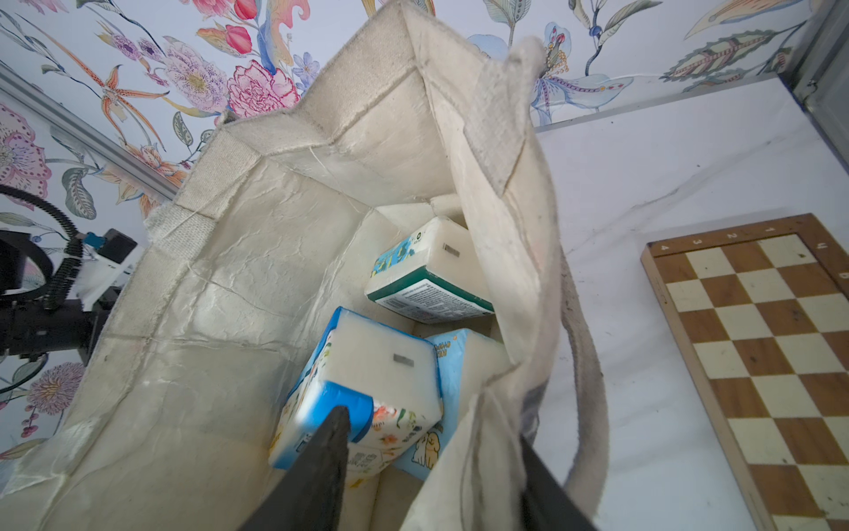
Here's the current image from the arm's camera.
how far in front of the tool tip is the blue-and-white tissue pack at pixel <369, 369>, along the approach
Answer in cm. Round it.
Approximately 9 cm.
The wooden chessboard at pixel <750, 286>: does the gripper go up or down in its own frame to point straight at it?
Down.
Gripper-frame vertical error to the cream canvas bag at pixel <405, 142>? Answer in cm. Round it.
6 cm up.
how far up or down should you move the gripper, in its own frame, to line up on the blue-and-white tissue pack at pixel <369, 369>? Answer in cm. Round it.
7 cm down.
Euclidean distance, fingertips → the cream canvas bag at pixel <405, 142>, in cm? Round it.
Approximately 15 cm.
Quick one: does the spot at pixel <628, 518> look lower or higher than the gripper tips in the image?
Lower.
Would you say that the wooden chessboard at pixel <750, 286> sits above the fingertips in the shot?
Yes.
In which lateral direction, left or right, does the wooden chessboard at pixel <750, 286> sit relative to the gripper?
Right.
